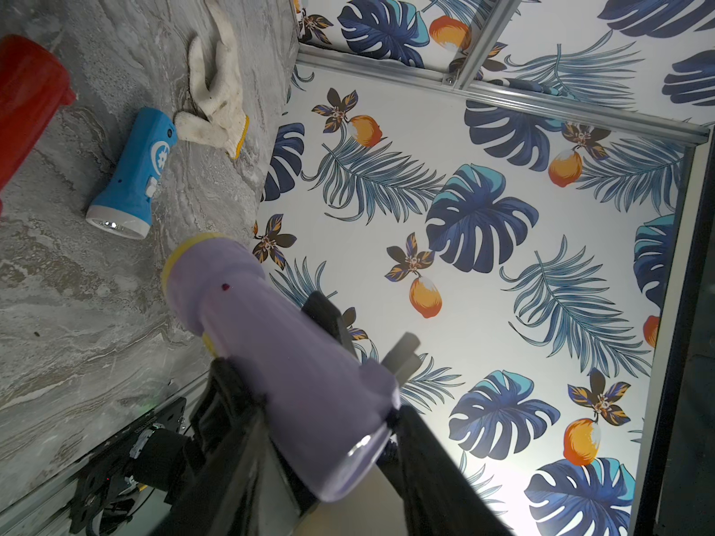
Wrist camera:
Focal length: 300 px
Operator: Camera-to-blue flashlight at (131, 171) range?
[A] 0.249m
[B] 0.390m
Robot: A
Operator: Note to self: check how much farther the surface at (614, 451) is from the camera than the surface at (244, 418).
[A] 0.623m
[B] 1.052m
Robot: A
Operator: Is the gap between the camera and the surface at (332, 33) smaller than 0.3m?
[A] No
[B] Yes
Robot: A
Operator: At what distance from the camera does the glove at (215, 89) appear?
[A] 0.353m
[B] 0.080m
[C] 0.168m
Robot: A
